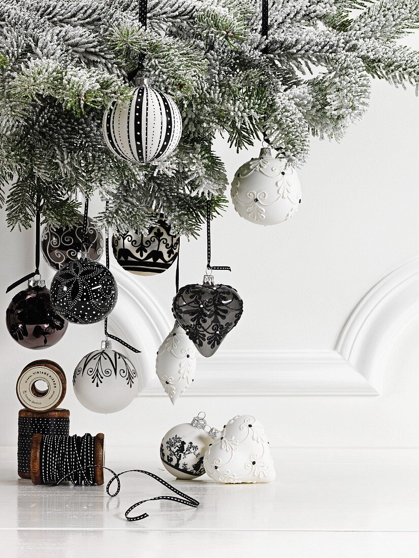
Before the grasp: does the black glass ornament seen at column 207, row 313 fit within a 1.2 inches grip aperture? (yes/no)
no
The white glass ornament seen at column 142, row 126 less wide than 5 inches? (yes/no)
yes
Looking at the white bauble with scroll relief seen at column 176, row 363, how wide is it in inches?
1.9
